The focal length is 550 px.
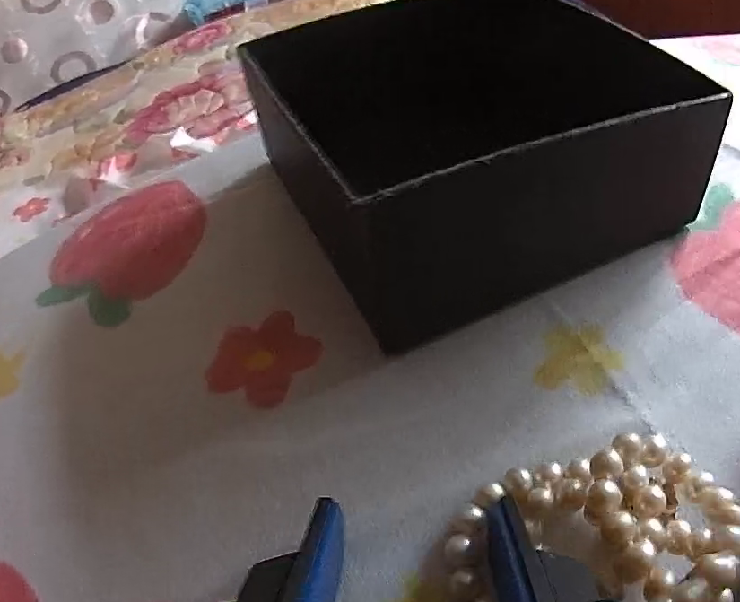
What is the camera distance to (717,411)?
12.8cm

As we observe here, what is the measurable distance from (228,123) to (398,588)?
0.82m

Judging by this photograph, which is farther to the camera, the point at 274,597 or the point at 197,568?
the point at 197,568

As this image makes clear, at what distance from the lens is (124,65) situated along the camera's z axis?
1.12 metres

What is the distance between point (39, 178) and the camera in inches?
33.57

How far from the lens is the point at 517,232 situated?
5.50 inches

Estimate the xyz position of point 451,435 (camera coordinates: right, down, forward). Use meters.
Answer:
(0.021, 0.034, 0.137)

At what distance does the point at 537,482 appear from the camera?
0.404 ft

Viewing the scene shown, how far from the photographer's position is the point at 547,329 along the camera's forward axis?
0.15m

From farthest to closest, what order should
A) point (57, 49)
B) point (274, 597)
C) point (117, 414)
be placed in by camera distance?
1. point (57, 49)
2. point (117, 414)
3. point (274, 597)

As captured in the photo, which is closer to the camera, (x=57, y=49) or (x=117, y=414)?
(x=117, y=414)

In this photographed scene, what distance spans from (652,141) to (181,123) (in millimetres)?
887

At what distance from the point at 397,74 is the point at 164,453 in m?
0.17

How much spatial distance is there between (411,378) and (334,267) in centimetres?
4.7

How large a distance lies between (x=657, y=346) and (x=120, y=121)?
104.9 cm

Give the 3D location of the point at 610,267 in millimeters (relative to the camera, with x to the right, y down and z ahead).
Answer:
(78, -12, 168)

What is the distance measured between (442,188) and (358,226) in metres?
0.02

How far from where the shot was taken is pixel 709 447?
122 mm

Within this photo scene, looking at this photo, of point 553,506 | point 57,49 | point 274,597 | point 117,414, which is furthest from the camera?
point 57,49

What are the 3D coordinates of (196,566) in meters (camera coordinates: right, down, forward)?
(-0.045, 0.065, 0.123)

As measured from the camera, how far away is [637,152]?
0.446ft

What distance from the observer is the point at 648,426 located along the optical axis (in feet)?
0.42

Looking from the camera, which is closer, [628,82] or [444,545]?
[444,545]
